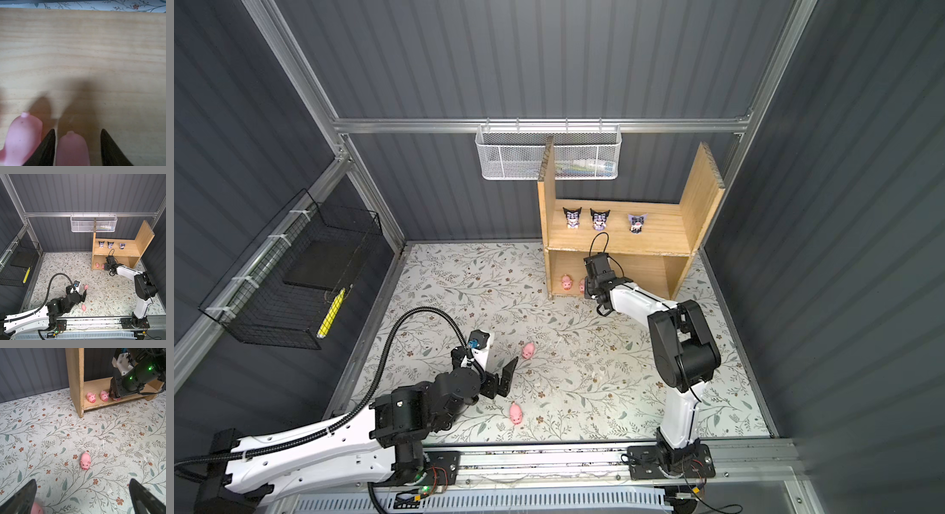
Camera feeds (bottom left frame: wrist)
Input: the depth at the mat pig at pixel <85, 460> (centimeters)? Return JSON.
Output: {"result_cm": 28.5}
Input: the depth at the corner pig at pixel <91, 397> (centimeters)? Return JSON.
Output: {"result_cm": 37.5}
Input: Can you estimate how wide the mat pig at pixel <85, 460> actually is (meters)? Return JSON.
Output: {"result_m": 0.033}
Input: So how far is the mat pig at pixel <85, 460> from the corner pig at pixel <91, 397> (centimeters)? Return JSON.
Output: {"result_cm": 23.0}
